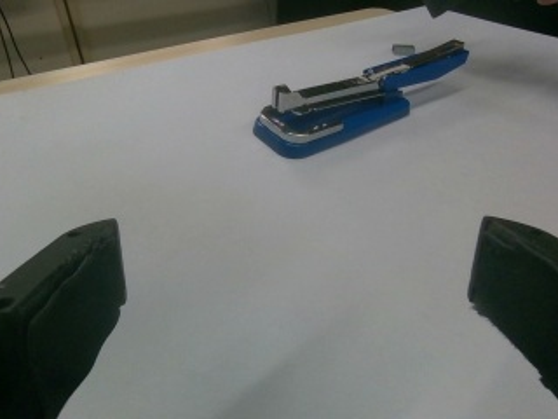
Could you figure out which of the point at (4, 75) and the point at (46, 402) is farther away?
The point at (4, 75)
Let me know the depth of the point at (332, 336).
17.1 centimeters
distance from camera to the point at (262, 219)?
22.6 centimeters
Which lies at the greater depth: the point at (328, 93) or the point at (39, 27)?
The point at (39, 27)
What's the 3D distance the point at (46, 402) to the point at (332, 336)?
12.8 centimeters
